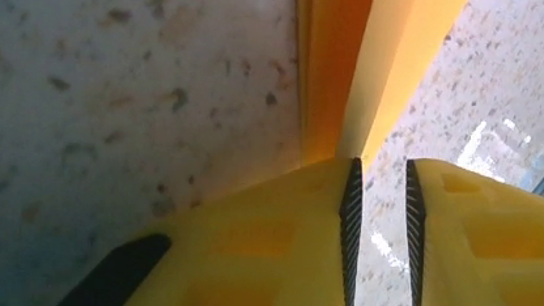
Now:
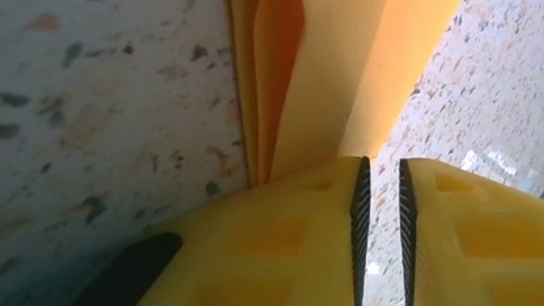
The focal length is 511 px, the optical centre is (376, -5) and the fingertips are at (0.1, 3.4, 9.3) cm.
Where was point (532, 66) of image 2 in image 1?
out of view
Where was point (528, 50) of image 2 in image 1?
out of view
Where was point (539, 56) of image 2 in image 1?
out of view
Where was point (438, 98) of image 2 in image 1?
[466, 48]
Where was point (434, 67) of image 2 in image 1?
[465, 16]
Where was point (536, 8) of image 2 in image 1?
out of view
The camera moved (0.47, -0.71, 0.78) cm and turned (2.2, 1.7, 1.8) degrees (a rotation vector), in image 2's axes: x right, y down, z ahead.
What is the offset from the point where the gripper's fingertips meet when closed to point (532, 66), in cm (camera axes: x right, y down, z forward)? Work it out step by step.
Match in image 1: out of view, so can't triangulate
Estimated depth ≈ 18.4 cm
Right of the camera = (x - centre x) · depth / focal length = (532 - 376) · 18.4 / 511 = 5.6 cm
Down from the camera = (y - centre y) · depth / focal length = (66 - (-5)) · 18.4 / 511 = 2.6 cm
Offset = (right, down, depth) - fingertips = (5.6, 2.6, 18.4) - (0.1, 3.4, 9.3) = (5.5, -0.8, 9.1) cm
Would closing now pinch that exact spot? no
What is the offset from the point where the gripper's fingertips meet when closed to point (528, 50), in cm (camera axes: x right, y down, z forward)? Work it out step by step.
Match in image 1: out of view, so can't triangulate
Estimated depth ≈ 17.4 cm
Right of the camera = (x - centre x) · depth / focal length = (528 - 376) · 17.4 / 511 = 5.2 cm
Down from the camera = (y - centre y) · depth / focal length = (50 - (-5)) · 17.4 / 511 = 1.9 cm
Offset = (right, down, depth) - fingertips = (5.2, 1.9, 17.4) - (0.1, 3.4, 9.3) = (5.1, -1.5, 8.1) cm
Would closing now pinch that exact spot? no
